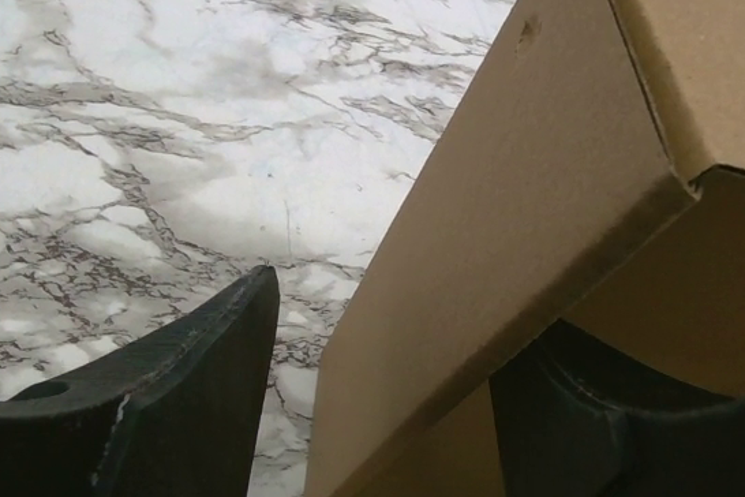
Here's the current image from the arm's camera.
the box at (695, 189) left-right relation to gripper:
right
